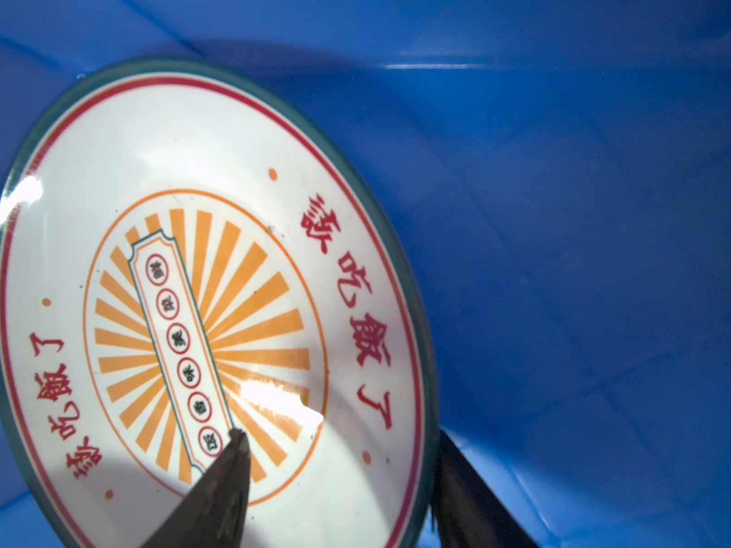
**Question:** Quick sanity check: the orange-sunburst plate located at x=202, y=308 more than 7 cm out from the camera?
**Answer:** Yep.

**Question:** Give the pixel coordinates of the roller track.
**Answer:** This photo doesn't show any roller track.

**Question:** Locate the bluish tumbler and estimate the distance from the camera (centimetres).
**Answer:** The camera can't see the bluish tumbler from here.

